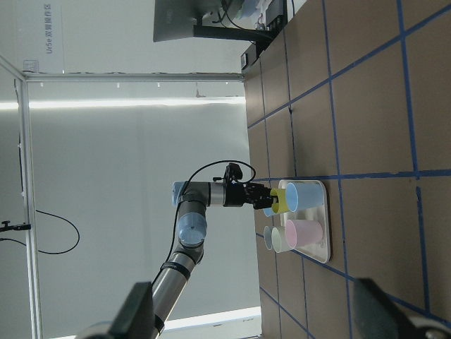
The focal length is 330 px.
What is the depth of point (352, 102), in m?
0.719
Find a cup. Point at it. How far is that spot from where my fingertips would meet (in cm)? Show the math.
Where the fingertips would meet: pixel (251, 287), depth ≈ 16.0 cm
Cup: pixel (301, 232), depth ≈ 85.6 cm
Ahead = object depth - fingertip depth = 85.6 - 16.0 = 69.6 cm
Right of the fingertips ≈ 18.2 cm
Down from the fingertips ≈ 10.7 cm
Total distance = sqrt(ahead^2 + right^2 + down^2) = sqrt(69.6^2 + 18.2^2 + 10.7^2) = 72.7 cm
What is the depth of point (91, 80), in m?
1.403
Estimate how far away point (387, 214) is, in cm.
63.3
